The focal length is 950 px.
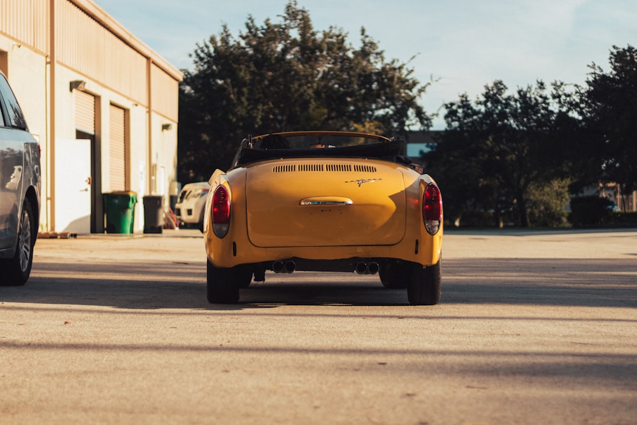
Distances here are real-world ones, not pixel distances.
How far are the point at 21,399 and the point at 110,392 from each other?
14.3 inches

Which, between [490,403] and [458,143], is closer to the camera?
[490,403]

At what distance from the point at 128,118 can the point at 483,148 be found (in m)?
36.6

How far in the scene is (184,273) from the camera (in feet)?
38.3

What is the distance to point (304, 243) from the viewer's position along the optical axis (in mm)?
7059

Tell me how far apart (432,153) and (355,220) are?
59218mm

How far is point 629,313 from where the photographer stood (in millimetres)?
7180

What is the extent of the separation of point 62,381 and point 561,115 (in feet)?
150

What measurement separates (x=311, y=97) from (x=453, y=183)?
1566 cm

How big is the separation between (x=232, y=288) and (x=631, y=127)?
130 feet

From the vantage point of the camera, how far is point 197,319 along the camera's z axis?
21.5 feet

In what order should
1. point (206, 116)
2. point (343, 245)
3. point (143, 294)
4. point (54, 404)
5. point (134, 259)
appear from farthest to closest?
point (206, 116)
point (134, 259)
point (143, 294)
point (343, 245)
point (54, 404)

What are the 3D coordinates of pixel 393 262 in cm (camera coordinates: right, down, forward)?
(57, 38, 717)

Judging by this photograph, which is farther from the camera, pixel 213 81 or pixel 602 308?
pixel 213 81

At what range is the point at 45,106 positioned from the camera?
22344mm

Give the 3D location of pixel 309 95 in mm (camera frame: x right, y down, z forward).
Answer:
(-443, -6012, 48750)

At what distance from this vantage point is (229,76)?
50.6 m

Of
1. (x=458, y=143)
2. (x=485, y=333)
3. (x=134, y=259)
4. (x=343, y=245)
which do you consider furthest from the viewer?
(x=458, y=143)

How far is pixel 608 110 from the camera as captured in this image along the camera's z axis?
4531 cm

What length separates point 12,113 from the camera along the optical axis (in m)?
9.05

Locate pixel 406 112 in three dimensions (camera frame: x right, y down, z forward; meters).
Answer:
(4.80, -5.45, 51.47)

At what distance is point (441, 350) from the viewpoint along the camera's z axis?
516 centimetres
